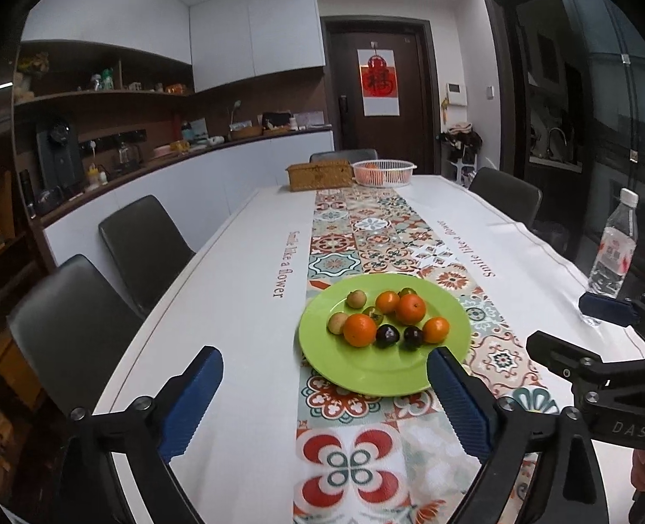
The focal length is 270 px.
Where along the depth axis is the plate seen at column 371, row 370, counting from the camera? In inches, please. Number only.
10.6
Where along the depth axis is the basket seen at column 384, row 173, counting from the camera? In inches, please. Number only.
36.6
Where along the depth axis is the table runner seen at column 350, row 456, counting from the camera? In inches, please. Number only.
7.5
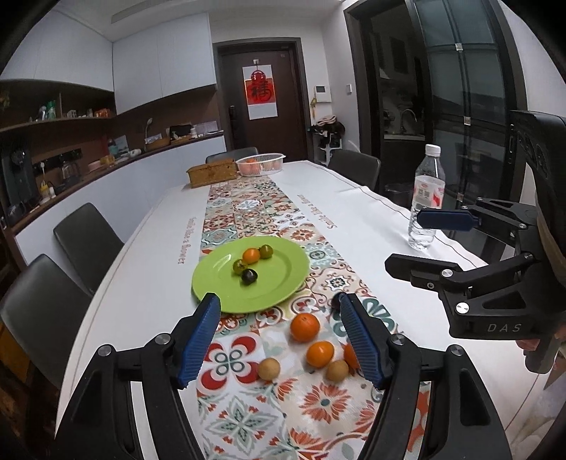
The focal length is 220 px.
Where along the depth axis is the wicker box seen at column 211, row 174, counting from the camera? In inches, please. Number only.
41.1
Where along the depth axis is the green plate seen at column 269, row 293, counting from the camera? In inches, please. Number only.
13.6
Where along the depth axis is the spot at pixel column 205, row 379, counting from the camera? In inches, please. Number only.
9.0
